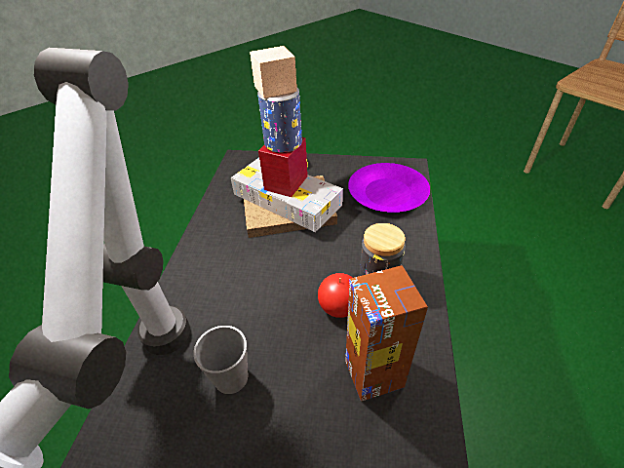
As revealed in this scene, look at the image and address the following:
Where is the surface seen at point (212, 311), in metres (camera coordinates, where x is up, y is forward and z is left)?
(-0.138, 0.700, 0.178)

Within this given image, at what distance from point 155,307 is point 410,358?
37.5 cm

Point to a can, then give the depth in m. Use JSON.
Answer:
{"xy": [281, 122], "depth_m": 0.702}

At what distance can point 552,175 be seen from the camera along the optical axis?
1.983 m

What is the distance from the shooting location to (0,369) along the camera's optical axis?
1.321m

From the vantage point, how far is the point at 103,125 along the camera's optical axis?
16.01 inches

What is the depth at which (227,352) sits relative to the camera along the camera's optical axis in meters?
0.607

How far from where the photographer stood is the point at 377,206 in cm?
87.8

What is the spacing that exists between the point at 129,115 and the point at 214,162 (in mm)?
893

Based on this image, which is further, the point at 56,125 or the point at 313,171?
the point at 313,171

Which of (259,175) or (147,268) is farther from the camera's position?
(259,175)

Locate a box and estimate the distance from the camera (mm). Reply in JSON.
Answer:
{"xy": [382, 331], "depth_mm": 453}

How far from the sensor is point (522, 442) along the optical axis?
3.631 ft

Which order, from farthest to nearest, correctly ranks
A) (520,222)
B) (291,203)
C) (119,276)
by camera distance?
(520,222), (291,203), (119,276)

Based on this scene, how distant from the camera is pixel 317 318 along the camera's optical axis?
68.2cm

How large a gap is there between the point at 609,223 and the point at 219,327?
1.853m

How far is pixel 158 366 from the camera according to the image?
628mm

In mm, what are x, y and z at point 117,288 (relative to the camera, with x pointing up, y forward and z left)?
(-214, 1555, 770)

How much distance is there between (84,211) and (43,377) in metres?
0.145
